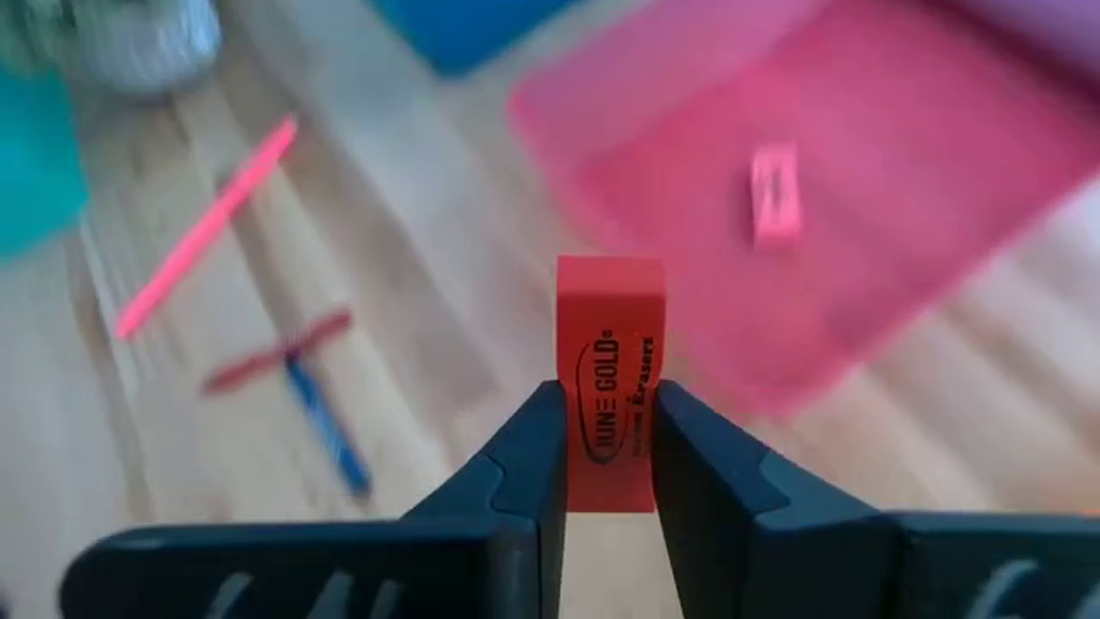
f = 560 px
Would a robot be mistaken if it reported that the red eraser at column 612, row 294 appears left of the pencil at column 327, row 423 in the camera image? yes
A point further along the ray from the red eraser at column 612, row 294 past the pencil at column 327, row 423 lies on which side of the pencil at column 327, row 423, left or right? left
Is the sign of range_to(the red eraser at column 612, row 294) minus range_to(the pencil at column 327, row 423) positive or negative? negative
